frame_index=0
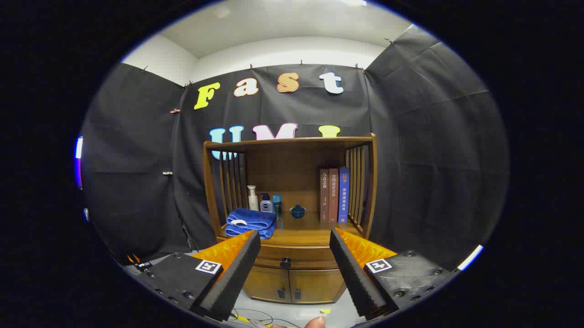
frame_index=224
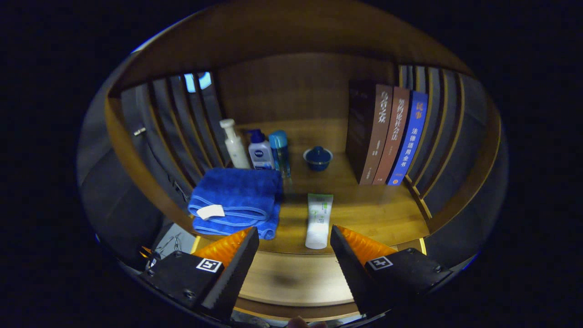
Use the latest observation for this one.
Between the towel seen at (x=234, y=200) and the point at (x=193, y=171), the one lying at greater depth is the point at (x=193, y=171).
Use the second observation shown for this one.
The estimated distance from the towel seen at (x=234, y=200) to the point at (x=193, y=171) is 157 mm.
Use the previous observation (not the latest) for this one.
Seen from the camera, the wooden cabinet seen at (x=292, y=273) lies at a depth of 444 mm.
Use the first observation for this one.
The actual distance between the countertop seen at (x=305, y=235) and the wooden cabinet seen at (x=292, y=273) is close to 199 mm.
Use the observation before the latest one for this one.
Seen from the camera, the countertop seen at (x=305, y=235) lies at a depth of 508 mm.
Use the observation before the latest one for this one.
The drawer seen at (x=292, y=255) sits 440 mm from the camera.
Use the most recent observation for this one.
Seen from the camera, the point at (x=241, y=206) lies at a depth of 248 mm.
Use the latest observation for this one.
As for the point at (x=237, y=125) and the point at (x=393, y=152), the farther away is the point at (x=237, y=125).
